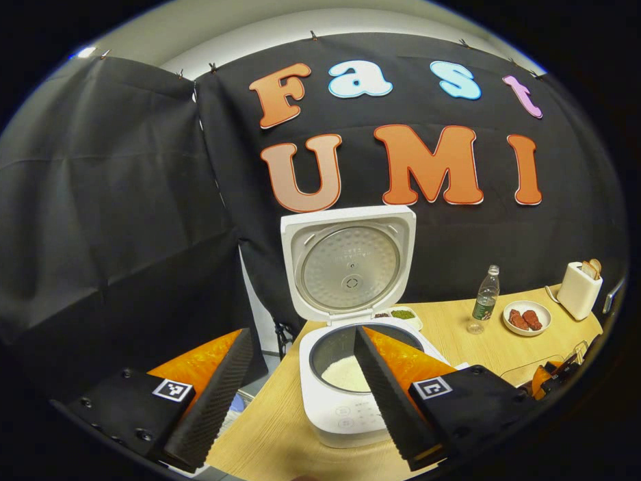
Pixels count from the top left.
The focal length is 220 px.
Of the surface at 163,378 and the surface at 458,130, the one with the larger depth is the surface at 458,130.
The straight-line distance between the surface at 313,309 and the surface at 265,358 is 1.23 m.
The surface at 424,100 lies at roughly 0.54 m from the camera.
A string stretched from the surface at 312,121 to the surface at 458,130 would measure 0.53 m.
